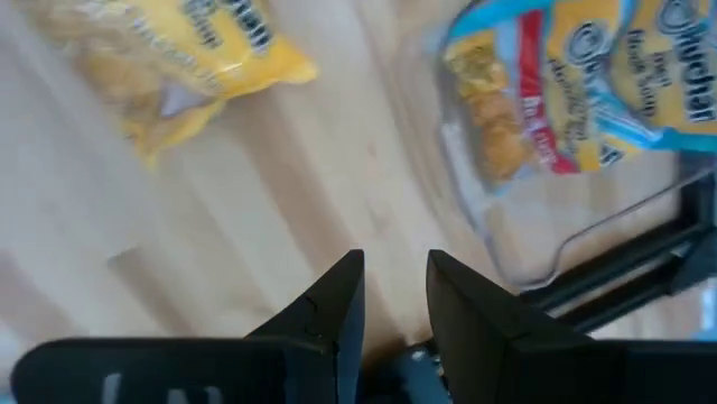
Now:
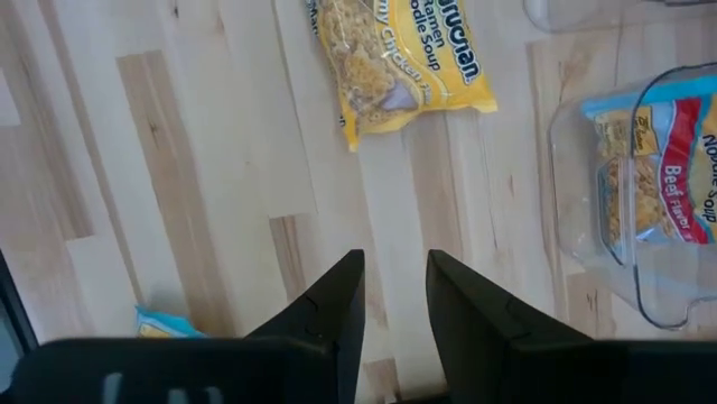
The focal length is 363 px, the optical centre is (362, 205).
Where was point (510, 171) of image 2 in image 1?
[365, 133]
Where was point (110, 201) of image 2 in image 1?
out of view
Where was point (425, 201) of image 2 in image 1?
[278, 192]
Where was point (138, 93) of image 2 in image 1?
out of view
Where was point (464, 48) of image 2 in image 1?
[243, 9]
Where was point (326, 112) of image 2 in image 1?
[117, 124]
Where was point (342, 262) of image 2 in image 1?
on the gripper
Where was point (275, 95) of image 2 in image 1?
[39, 120]
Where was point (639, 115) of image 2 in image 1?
[483, 42]
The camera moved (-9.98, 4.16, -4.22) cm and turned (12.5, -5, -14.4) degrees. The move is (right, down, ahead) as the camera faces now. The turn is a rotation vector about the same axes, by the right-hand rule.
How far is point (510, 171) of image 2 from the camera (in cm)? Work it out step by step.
In image 1: (365, 133)
Lens distortion: small
Without the rotation = (365, 133) rotated by (-12.5, 5, 14.4) degrees = (404, 219)
Disparity in x = 404 − 510 = -106 px
Pixels from centre = 404 − 362 = 42 px
Depth = (focal length × move right − pixels from centre × move ahead) / disparity = (363 × (-9.98) − 42 × (-4.22)) / (-106) = (-3622.74 − (-177.24)) / (-106) = -3445.5 / (-106) = 32.5 cm
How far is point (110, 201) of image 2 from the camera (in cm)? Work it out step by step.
In image 1: out of view, so can't triangulate
Depth ≈ 30.7 cm
